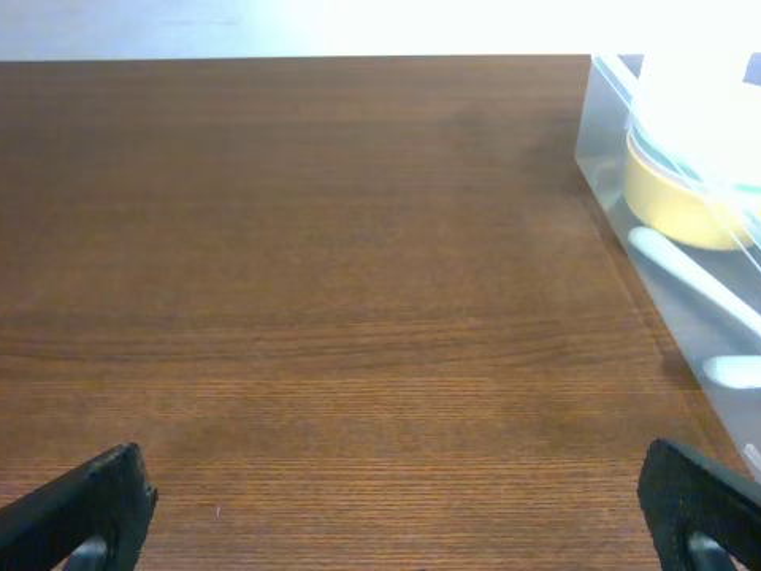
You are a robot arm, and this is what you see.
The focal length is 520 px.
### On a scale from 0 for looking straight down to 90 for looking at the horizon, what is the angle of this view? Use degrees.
approximately 44 degrees

